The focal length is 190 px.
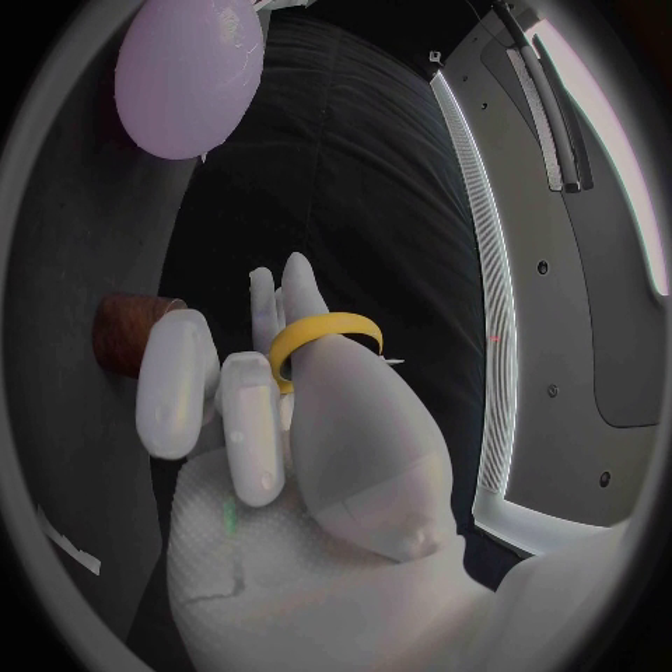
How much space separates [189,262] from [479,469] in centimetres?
191.1

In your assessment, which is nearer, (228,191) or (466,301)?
(228,191)

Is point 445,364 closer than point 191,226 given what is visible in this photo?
No

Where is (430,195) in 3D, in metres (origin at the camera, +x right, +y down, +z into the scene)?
(0.668, -0.759, 1.031)

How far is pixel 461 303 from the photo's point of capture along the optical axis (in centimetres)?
103.1

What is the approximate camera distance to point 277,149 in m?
0.692

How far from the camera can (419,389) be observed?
85.0 centimetres

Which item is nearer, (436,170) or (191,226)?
(191,226)

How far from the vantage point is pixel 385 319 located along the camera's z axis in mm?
809

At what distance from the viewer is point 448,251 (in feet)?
3.391

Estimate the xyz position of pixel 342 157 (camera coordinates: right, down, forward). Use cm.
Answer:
(5.7, -74.6, 81.4)

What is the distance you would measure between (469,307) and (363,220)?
0.867m

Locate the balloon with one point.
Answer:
(189,72)

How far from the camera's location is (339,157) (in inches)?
31.84

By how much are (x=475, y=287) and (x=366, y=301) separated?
0.965 metres

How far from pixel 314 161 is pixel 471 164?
1.541 m

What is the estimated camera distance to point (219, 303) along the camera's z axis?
22.56 inches

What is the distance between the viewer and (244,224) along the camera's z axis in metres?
0.623
